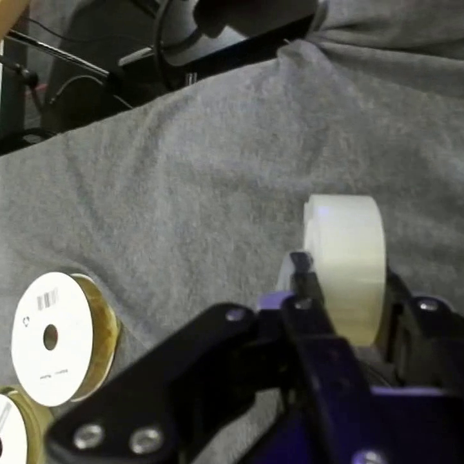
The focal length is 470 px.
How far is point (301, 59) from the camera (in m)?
0.309
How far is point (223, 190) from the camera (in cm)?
33.0
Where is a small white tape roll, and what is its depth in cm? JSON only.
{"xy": [343, 243], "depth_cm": 15.1}
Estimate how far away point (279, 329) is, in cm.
12.2
